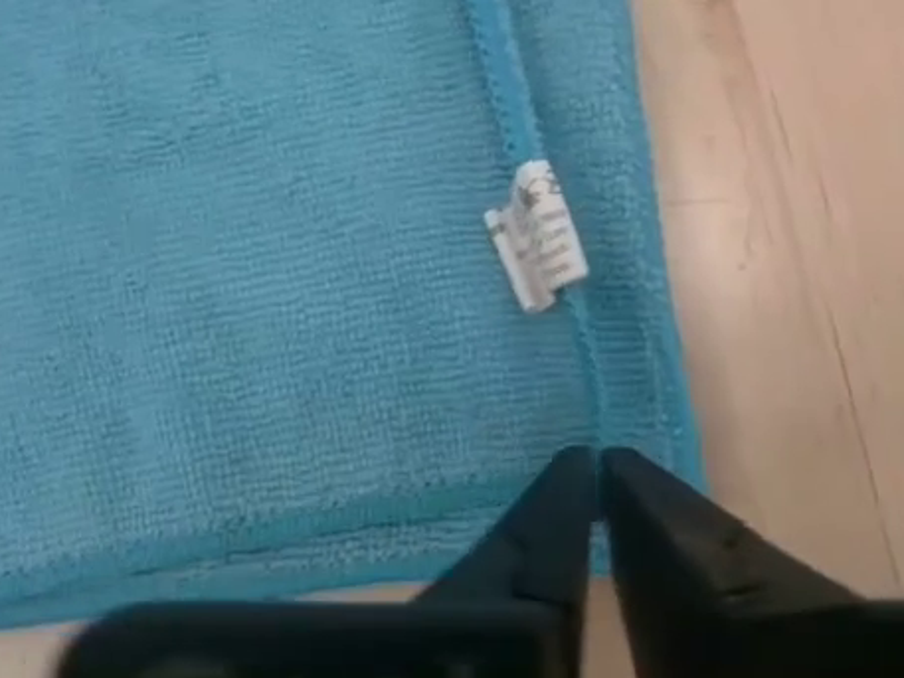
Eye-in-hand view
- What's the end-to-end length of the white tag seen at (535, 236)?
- 21 mm
